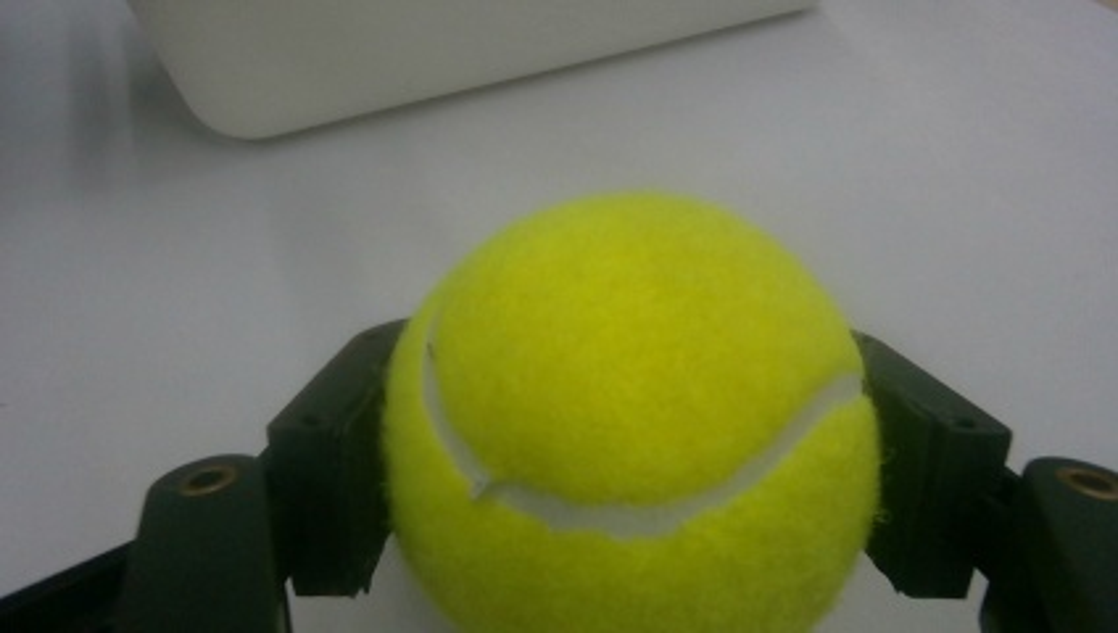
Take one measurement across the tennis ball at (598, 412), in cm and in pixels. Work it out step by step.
Real span ≈ 6.2 cm
Endpoints: (386, 412), (871, 412)
Apparent span = 871 - 386 = 485 px
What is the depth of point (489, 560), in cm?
6.4
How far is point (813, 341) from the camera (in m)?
0.070
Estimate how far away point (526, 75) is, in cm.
20.6
